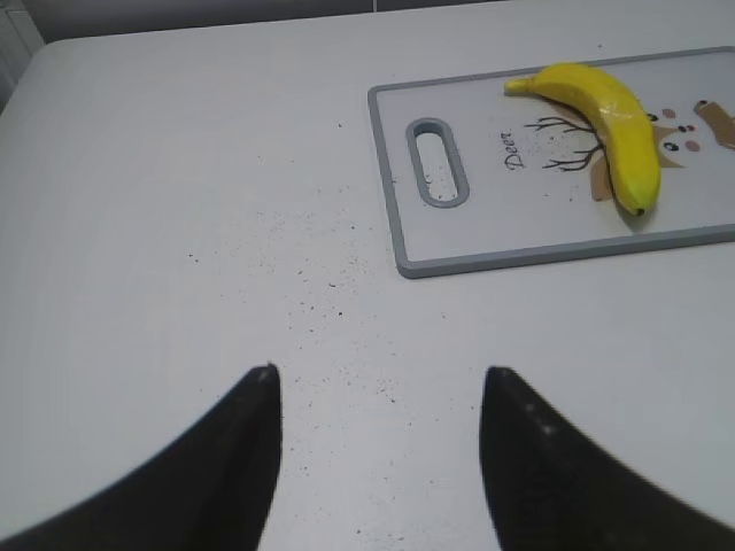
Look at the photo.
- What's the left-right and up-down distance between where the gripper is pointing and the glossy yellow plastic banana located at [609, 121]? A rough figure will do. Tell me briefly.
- Move 19 centimeters to the right and 2 centimeters up.
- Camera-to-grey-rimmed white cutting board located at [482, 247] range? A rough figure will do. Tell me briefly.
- It's roughly 41 centimeters from the lens.
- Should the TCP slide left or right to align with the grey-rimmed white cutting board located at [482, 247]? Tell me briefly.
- Right for the grey-rimmed white cutting board located at [482, 247].
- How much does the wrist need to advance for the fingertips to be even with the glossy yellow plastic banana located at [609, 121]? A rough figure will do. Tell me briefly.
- About 36 centimeters, forward only.
